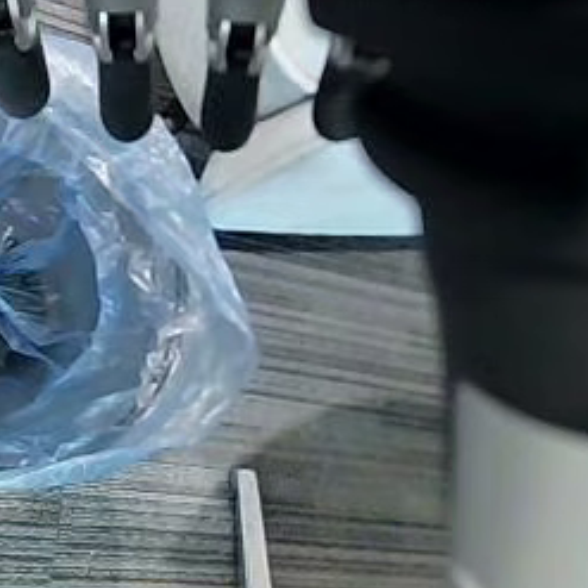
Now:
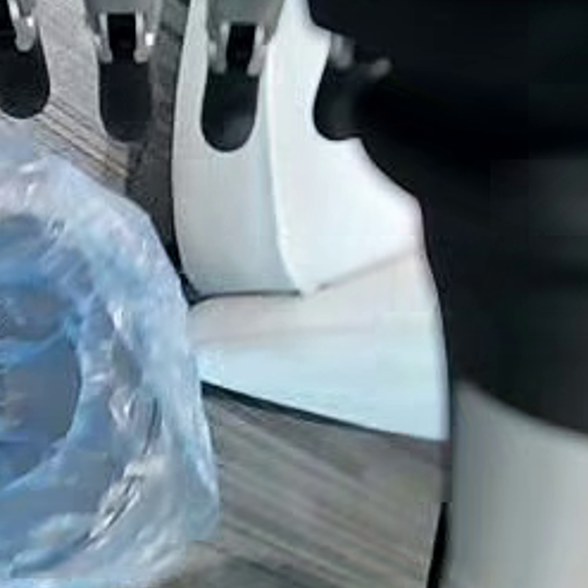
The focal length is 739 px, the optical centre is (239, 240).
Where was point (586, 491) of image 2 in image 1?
on the gripper
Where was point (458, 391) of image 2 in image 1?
on the gripper
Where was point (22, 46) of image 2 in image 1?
on the gripper
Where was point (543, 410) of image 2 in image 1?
on the gripper
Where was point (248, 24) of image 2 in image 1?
on the gripper
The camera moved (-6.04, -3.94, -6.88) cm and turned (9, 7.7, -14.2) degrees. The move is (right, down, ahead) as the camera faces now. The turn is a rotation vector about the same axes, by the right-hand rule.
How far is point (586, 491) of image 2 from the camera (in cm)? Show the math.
Same point in image 1: it moves with the camera, so can't triangulate
Estimated depth ≈ 6.9 cm
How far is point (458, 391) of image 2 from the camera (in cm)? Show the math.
Same point in image 1: it moves with the camera, so can't triangulate
Estimated depth ≈ 7.5 cm
